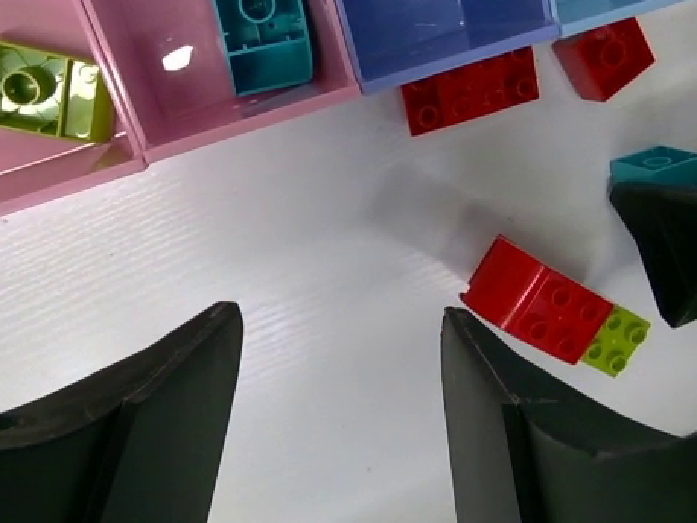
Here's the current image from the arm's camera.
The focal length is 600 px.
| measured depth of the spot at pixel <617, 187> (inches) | 11.8 |
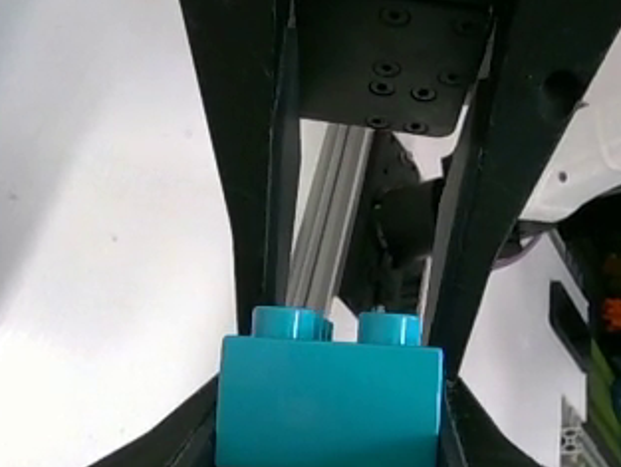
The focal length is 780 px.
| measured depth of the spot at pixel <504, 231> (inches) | 5.8 |
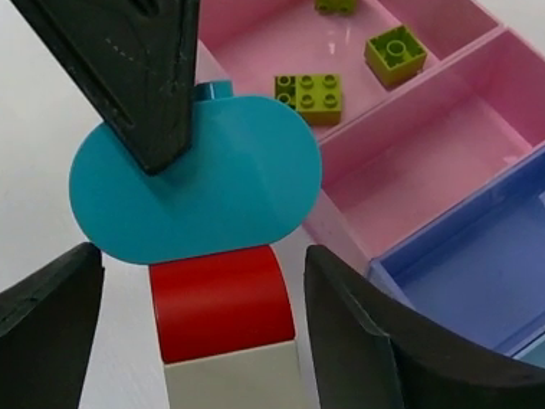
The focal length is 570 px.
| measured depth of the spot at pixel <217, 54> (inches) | 17.5 |
